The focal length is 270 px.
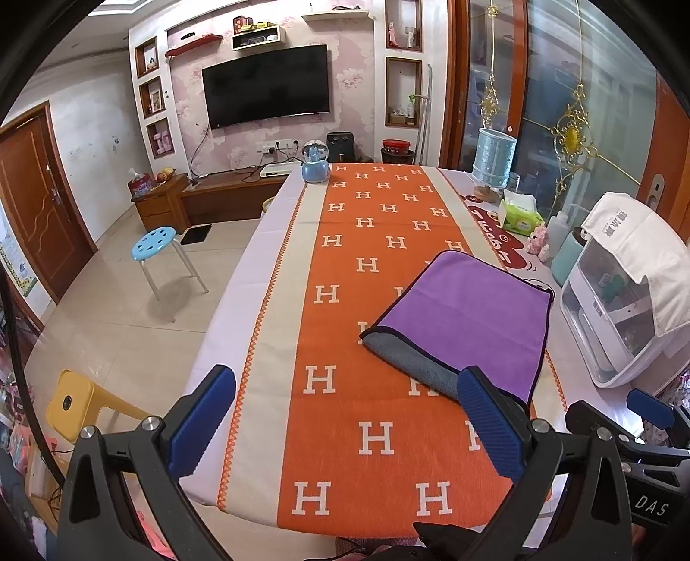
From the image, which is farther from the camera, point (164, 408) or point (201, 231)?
point (201, 231)

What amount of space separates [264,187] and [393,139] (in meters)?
1.15

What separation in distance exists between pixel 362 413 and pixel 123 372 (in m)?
1.65

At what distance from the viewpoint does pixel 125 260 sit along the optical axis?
1.98 m

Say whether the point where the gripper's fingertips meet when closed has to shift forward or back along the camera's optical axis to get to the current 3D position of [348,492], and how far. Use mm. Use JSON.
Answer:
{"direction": "forward", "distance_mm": 128}

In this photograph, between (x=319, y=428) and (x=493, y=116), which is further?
(x=493, y=116)

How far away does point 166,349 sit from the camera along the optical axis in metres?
1.30

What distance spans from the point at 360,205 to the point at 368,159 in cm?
170.0

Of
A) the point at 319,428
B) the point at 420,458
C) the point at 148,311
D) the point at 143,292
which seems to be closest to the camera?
the point at 420,458

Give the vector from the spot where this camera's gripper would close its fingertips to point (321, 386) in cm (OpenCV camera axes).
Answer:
(-3.2, 10.2, 23.7)

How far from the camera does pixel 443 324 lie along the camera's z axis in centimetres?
43.4

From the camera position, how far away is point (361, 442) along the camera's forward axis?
0.31 metres

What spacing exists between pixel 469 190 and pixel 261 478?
1.04 meters

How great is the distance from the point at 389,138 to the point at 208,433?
2.33 m

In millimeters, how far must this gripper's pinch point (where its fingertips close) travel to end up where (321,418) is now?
246

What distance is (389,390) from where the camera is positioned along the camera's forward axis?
360 mm

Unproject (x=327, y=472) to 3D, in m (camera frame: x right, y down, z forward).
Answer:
(-0.020, 0.226, 0.278)

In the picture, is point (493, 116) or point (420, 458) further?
point (493, 116)

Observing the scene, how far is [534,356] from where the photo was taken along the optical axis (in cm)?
37.1

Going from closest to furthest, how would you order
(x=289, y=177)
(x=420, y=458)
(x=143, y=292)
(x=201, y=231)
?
1. (x=420, y=458)
2. (x=289, y=177)
3. (x=143, y=292)
4. (x=201, y=231)

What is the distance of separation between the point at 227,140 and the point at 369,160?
4.416 feet

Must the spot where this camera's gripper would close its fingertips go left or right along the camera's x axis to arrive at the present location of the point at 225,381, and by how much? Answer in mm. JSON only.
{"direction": "left", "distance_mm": 49}

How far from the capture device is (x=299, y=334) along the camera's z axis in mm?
436

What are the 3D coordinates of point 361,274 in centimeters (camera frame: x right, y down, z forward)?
(3.7, -3.6, 53.6)

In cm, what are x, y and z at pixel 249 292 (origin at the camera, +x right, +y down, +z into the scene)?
(-18.8, 0.0, 51.0)

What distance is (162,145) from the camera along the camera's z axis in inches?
74.69

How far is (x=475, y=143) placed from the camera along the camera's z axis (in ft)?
4.49
